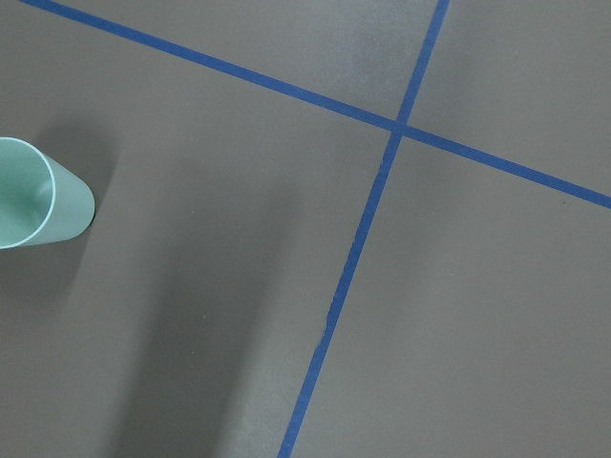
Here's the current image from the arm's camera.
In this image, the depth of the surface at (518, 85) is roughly 0.40 meters.
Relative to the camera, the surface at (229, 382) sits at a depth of 0.38 meters.
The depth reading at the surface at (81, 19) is 0.40 meters.
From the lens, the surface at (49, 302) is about 0.38 meters away.
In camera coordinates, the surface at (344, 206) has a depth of 0.39 meters.
